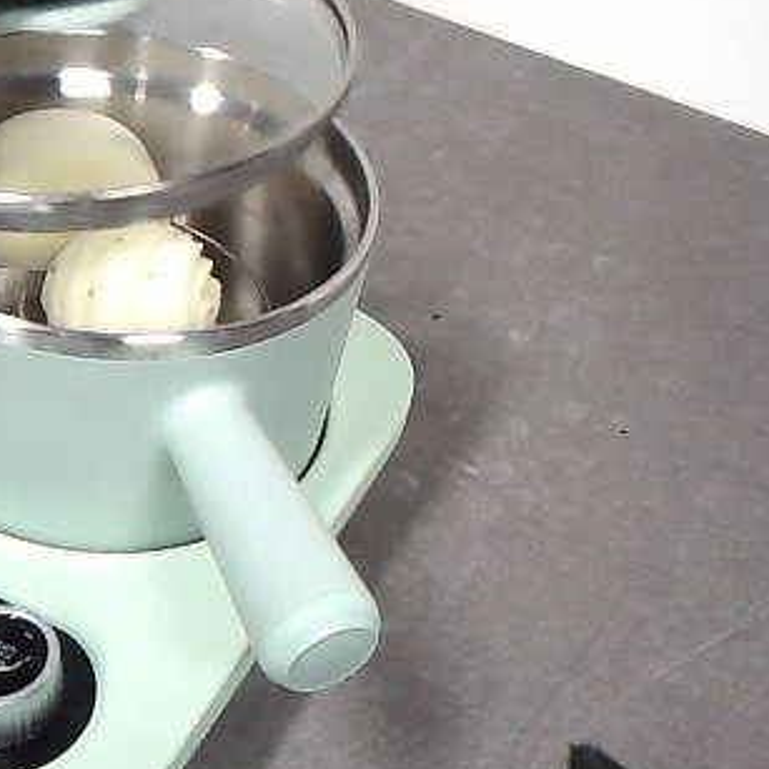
Prompt: Which way would you flick the ridged bun at (x=131, y=284), right or left from the camera's view, to widen its gap to the handle?
Response: Left

Prompt: Counting the ridged bun at (x=131, y=284) and the handle, how many lie further left in the image than the handle: one or none?
Response: One

Prompt: Suppose the lens faces north horizontally: is the smooth bun at (x=63, y=159) more to the east or west of the image centre?
Response: West

